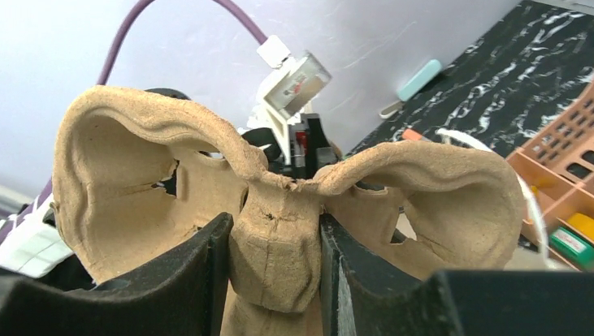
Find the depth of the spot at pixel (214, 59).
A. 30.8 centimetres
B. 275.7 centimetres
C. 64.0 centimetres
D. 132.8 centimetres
C
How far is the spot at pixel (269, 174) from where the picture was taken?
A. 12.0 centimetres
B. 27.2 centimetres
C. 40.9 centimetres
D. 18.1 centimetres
A
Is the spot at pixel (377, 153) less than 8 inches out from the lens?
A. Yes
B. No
A
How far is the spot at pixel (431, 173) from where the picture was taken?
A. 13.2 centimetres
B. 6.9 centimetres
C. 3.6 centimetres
A
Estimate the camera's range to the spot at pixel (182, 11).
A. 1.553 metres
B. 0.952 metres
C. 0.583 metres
C
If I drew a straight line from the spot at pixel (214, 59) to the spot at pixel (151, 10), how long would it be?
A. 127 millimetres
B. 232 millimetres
A
